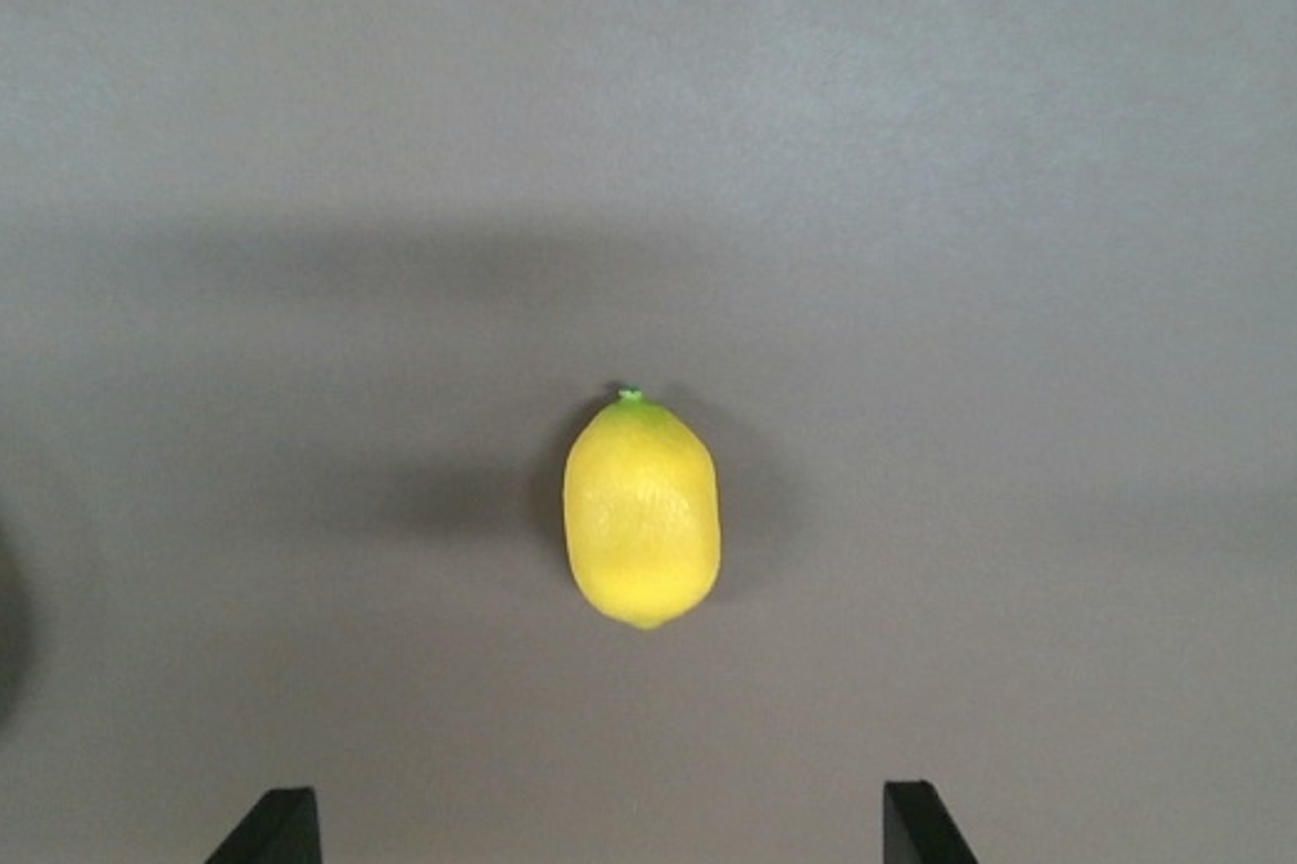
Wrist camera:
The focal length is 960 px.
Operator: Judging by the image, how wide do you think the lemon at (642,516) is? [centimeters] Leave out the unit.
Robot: 5.6
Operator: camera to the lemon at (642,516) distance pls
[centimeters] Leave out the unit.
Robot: 34.6
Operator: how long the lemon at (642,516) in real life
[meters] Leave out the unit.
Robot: 0.089
